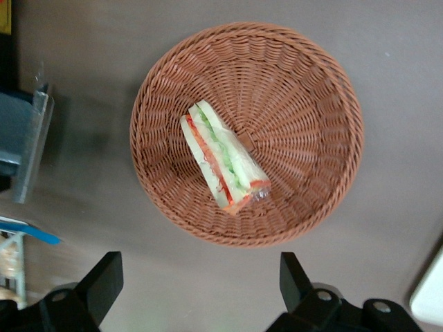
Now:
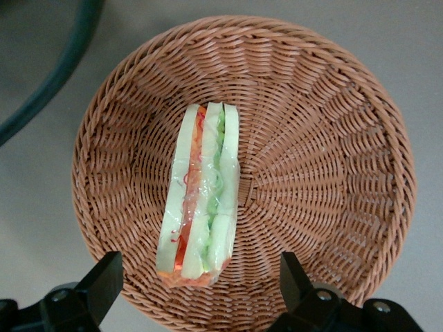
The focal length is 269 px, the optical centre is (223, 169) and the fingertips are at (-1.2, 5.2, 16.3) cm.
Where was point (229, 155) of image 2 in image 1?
[218, 128]
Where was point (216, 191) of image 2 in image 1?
[224, 153]
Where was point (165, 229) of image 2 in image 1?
[211, 188]
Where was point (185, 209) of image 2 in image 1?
[215, 172]
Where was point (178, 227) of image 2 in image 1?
[217, 183]
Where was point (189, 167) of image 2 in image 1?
[203, 152]
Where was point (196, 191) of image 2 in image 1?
[214, 160]
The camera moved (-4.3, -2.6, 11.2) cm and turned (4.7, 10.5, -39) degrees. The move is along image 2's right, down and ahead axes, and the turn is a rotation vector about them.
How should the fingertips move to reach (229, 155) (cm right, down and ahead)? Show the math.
In image 1: (218, 128)
Lens distortion: small
Corrected for the turn = (218, 128) rotated by (-4.7, -10.5, 39) degrees = (192, 138)
Shift in x = 192 - 229 = -37 px
Pixels from centre = 192 - 223 = -31 px
Depth = (focal length * move right - pixels from centre * move ahead) / shift = (269 * (-4.3) - (-31) * 11.2) / (-37) = (-1156.7 - (-347.2)) / (-37) = -809.5 / (-37) = 21.9 cm
Right of the camera = (x - centre x) * depth / focal length = (229 - 223) * 21.9 / 269 = 0.5 cm
Down from the camera = (y - centre y) * depth / focal length = (155 - 169) * 21.9 / 269 = -1.1 cm
Offset = (right, down, depth) - fingertips = (0.5, -1.1, 21.9) - (-1.2, 5.2, 16.3) = (1.7, -6.3, 5.6) cm
Is that point where the fingertips would close? no
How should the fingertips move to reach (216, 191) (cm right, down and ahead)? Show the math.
In image 1: (224, 153)
Lens distortion: small
Corrected for the turn = (224, 153) rotated by (-4.7, -10.5, 39) degrees = (181, 161)
Shift in x = 181 - 216 = -35 px
Pixels from centre = 181 - 223 = -42 px
Depth = (focal length * move right - pixels from centre * move ahead) / shift = (269 * (-4.3) - (-42) * 11.2) / (-35) = (-1156.7 - (-470.4)) / (-35) = -686.3 / (-35) = 19.6 cm
Right of the camera = (x - centre x) * depth / focal length = (216 - 223) * 19.6 / 269 = -0.5 cm
Down from the camera = (y - centre y) * depth / focal length = (191 - 169) * 19.6 / 269 = 1.6 cm
Offset = (right, down, depth) - fingertips = (-0.5, 1.6, 19.6) - (-1.2, 5.2, 16.3) = (0.7, -3.6, 3.3) cm
Is that point where the fingertips would close? no
